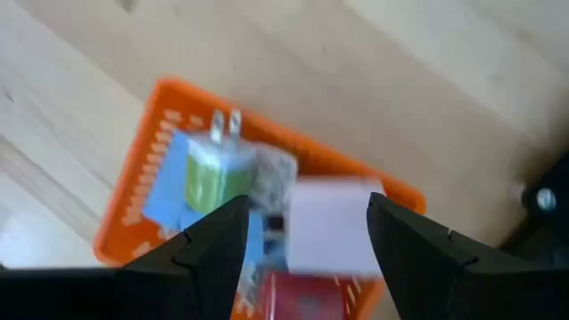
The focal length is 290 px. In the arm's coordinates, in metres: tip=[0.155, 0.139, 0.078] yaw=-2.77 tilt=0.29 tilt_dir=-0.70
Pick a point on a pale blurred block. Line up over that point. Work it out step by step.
Pale blurred block: at (329, 221)
Going straight down, the gripper lands at: (313, 195)
Gap right in the picture ≈ 0.007 m
Gap up in the picture ≈ -0.011 m
Picture right, in the arm's axes = (cos(yaw), sin(yaw)) = (cos(-2.77), sin(-2.77)) = (-0.932, -0.363)
Picture up, in the arm's axes = (-sin(yaw), cos(yaw)) = (0.363, -0.932)
Move = gap right × picture right + gap up × picture up = 0.007 × (-0.932, -0.363) + (-0.011) × (0.363, -0.932) = (-0.011, 0.008) m
New position = tip + move = (0.155, 0.139) + (-0.011, 0.008) = (0.144, 0.147) m
Length of the move = √((-0.011)² + 0.008²) = 0.014 m
Already lined up (within 0.02 m)? 0.014 < 0.02, so yes
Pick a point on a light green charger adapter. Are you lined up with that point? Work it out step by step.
Light green charger adapter: at (213, 169)
Going straight down, the gripper lands at: (313, 195)
Gap right in the picture ≈ -0.048 m
Gap up in the picture ≈ 0.009 m
Picture right, in the arm's axes = (cos(yaw), sin(yaw)) = (cos(-2.77), sin(-2.77)) = (-0.932, -0.363)
Picture up, in the arm's axes = (-sin(yaw), cos(yaw)) = (0.363, -0.932)
Move = gap right × picture right + gap up × picture up = -0.048 × (-0.932, -0.363) + 0.009 × (0.363, -0.932) = (0.048, 0.009) m
New position = tip + move = (0.155, 0.139) + (0.048, 0.009) = (0.203, 0.148) m
Length of the move = √(0.048² + 0.009²) = 0.049 m
Lined up (within 0.02 m)? 0.049 ≥ 0.02, so no
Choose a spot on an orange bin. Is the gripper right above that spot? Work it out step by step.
Orange bin: at (142, 181)
Going straight down, the gripper lands at: (313, 195)
Gap right in the picture ≈ -0.099 m
Gap up in the picture ≈ -0.002 m
Picture right, in the arm's axes = (cos(yaw), sin(yaw)) = (cos(-2.77), sin(-2.77)) = (-0.932, -0.363)
Picture up, in the arm's axes = (-sin(yaw), cos(yaw)) = (0.363, -0.932)
Move = gap right × picture right + gap up × picture up = -0.099 × (-0.932, -0.363) + (-0.002) × (0.363, -0.932) = (0.092, 0.038) m
New position = tip + move = (0.155, 0.139) + (0.092, 0.038) = (0.247, 0.177) m
Length of the move = √(0.092² + 0.038²) = 0.100 m
Lined up (within 0.02 m)? 0.100 ≥ 0.02, so no
